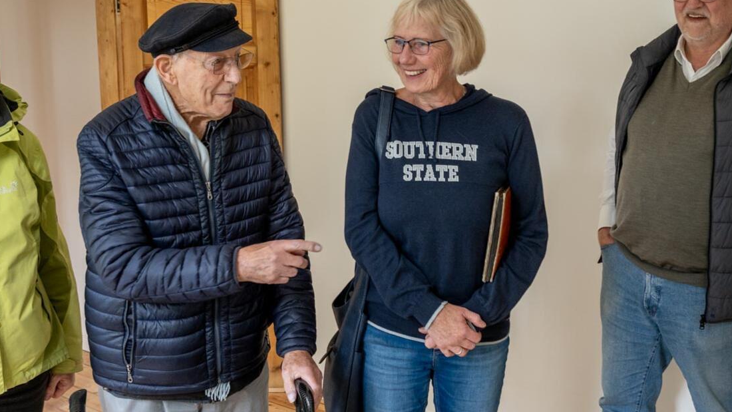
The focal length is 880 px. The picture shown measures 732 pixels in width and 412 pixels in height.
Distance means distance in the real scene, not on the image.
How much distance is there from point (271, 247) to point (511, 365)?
1989mm

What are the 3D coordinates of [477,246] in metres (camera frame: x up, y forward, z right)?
(-0.10, 2.18, 0.28)

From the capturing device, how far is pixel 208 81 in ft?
6.38

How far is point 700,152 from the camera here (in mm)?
2495

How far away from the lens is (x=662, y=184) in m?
2.58

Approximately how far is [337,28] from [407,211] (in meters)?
1.95

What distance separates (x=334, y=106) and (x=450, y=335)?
2064 millimetres

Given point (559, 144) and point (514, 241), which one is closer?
point (514, 241)

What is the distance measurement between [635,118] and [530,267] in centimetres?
75

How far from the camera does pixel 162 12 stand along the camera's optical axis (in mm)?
4303

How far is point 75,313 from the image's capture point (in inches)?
93.5

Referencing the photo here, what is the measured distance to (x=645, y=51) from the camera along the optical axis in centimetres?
270

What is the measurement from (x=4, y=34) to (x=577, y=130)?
3.75m

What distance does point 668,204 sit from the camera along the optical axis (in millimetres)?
2572

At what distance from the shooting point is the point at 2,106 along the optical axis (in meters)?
2.16

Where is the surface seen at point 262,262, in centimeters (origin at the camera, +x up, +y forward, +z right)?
(-12, 185, -21)

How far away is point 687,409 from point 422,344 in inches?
54.5

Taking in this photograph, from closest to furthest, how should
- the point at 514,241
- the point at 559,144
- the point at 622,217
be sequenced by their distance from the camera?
the point at 514,241 < the point at 622,217 < the point at 559,144

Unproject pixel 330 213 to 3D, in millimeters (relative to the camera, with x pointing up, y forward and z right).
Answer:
(-33, 4075, -162)

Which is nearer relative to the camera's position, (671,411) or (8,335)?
(8,335)

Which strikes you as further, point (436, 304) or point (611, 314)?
point (611, 314)

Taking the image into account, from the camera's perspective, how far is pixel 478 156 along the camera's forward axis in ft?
7.09

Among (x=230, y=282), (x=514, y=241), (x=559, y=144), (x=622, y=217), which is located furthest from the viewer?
(x=559, y=144)
